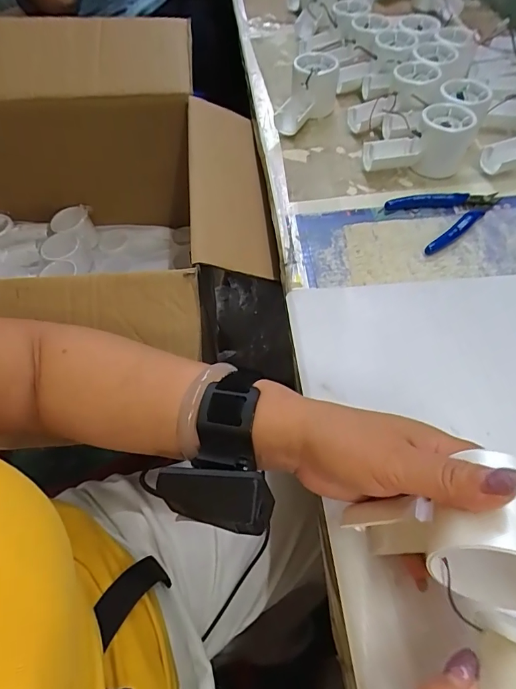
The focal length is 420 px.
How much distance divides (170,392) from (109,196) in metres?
0.716

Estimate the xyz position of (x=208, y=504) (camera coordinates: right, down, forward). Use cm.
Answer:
(-3.0, 9.5, 25.1)

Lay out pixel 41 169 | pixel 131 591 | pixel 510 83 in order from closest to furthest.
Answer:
pixel 131 591 → pixel 510 83 → pixel 41 169

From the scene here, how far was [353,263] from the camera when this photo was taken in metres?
0.413

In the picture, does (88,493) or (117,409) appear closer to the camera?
(117,409)

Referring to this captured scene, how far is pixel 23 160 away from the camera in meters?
0.717

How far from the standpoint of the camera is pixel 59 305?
0.395m

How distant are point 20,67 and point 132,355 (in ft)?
2.084

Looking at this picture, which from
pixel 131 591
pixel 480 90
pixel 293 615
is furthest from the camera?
pixel 293 615

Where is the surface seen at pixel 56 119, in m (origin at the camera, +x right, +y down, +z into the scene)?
(-0.290, -0.324, 0.606)

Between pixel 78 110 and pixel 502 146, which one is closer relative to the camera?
pixel 502 146

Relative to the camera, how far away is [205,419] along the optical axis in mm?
259

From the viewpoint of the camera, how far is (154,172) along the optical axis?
2.615 ft

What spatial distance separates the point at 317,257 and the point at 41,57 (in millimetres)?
540

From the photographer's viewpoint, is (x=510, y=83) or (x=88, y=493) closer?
(x=88, y=493)

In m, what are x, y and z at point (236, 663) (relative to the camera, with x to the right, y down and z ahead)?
(-0.035, 0.527, 0.697)

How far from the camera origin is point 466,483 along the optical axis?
188 millimetres

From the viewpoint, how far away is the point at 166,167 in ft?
2.590

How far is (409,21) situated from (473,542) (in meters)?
0.699

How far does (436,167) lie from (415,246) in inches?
4.86

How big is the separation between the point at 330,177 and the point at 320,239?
0.349ft

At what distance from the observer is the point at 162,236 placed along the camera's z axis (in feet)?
2.404

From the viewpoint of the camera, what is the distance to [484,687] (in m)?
0.178
